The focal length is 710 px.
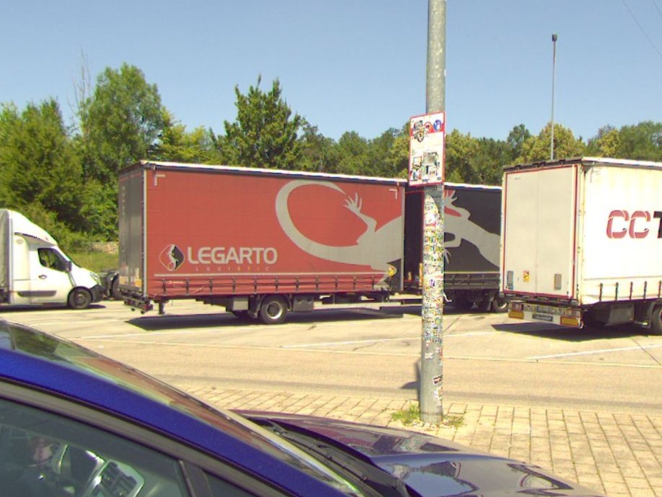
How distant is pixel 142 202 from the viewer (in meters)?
17.4

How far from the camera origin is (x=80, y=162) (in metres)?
45.3

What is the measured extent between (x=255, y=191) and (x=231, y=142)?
2665cm

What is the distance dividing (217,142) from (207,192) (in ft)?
95.1

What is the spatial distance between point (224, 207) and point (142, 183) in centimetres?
214

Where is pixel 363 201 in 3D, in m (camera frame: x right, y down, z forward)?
(0.95, -1.30, 20.51)

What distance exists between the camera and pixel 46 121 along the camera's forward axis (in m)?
38.1

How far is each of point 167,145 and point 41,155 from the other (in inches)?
292

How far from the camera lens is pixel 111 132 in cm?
4123

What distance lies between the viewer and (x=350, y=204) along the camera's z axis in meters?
20.3

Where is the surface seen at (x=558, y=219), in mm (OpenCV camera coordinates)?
(5189, -634, 16147)

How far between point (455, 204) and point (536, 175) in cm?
552

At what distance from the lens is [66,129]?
46.2m

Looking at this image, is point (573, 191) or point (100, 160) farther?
point (100, 160)

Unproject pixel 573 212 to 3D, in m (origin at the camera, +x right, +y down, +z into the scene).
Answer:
(5.42, -0.77, 15.83)

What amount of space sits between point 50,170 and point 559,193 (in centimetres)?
2877

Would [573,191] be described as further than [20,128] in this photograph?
No

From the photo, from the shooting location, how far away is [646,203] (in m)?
16.9

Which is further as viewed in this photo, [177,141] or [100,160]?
[100,160]

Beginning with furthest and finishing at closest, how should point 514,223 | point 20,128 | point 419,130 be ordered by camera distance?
point 20,128, point 514,223, point 419,130

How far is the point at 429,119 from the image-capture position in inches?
256

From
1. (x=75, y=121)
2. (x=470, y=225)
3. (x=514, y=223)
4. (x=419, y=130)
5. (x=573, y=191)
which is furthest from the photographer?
(x=75, y=121)

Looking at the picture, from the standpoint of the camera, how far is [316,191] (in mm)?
19718
